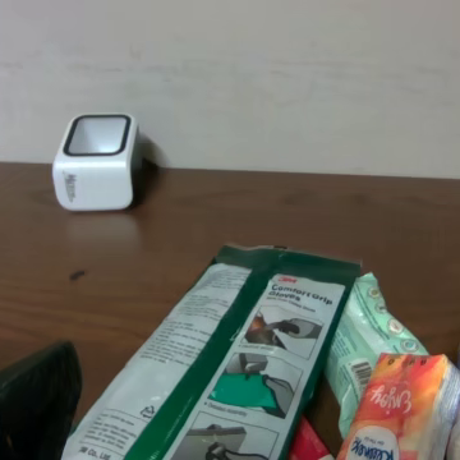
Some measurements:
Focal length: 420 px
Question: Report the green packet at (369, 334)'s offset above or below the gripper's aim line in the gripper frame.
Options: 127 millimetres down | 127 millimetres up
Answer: 127 millimetres down

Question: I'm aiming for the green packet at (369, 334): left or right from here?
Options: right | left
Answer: right

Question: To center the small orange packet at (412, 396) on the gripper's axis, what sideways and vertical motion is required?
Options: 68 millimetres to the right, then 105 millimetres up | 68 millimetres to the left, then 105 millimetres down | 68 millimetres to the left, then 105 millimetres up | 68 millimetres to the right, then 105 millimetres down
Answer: 68 millimetres to the right, then 105 millimetres down

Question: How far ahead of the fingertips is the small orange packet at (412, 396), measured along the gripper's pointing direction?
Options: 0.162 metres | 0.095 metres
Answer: 0.095 metres

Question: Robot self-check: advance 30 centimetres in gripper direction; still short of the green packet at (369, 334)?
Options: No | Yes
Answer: No

